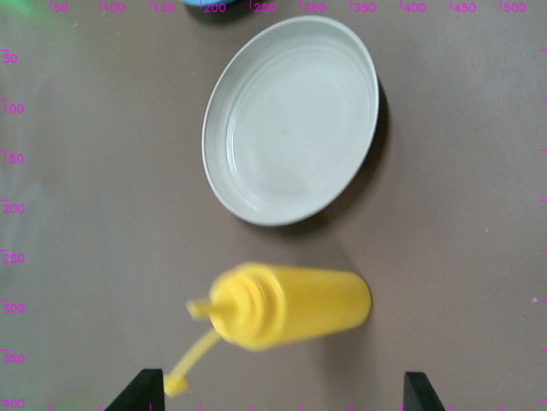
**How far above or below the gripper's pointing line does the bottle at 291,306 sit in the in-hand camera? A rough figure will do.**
1 cm up.

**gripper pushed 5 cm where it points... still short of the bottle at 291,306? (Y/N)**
Y.

